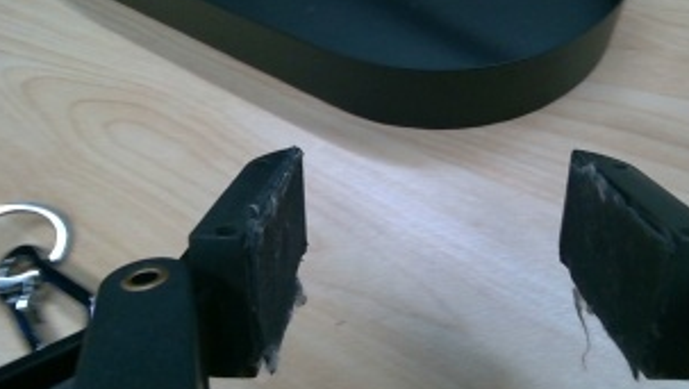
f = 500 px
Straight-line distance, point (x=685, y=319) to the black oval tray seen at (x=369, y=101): 123 mm.
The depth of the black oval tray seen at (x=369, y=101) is 172 mm.
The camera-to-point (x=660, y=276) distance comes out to 67 mm.
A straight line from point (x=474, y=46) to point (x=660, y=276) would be 146 mm long.
